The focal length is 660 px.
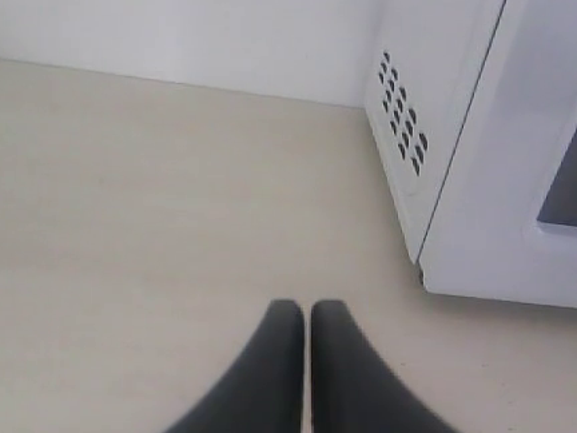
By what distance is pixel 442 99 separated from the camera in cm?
42.5

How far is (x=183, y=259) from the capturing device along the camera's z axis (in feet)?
1.46

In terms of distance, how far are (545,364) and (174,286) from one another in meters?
0.24

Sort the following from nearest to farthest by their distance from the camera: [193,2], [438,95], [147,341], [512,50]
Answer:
1. [512,50]
2. [147,341]
3. [438,95]
4. [193,2]

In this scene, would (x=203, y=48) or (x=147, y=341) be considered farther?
(x=203, y=48)

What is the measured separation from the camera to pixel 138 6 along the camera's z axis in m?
0.62

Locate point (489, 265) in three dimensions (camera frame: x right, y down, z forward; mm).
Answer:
(127, 31, 413)

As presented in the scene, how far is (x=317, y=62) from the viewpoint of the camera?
66.4 centimetres

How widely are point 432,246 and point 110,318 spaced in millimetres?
202

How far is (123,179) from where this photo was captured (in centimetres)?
51.5

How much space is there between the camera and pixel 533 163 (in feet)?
1.21

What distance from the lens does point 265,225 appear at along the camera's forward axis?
0.49 meters

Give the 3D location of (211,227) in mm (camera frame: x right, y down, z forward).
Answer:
(-56, 8, 480)

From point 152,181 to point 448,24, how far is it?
0.25 meters

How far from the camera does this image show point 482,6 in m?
0.37

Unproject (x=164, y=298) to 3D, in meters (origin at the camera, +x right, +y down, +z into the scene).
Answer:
(-0.076, 0.051, 0.412)

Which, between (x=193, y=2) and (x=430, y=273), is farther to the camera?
(x=193, y=2)

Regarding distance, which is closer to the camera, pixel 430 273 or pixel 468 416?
pixel 468 416

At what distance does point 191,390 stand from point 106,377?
4.5 centimetres

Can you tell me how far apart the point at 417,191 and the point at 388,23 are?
0.21 meters

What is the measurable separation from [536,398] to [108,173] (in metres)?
0.34

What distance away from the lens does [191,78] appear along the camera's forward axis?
0.67m

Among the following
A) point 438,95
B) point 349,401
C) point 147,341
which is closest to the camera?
point 349,401
